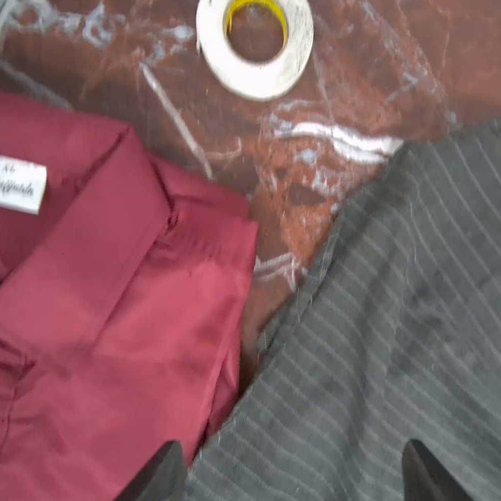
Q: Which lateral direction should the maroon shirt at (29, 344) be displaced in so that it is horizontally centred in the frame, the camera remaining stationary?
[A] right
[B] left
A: [A]
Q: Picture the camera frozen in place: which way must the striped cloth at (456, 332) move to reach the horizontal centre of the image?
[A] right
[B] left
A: [B]
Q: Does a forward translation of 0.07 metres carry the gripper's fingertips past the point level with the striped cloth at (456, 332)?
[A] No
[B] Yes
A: [A]
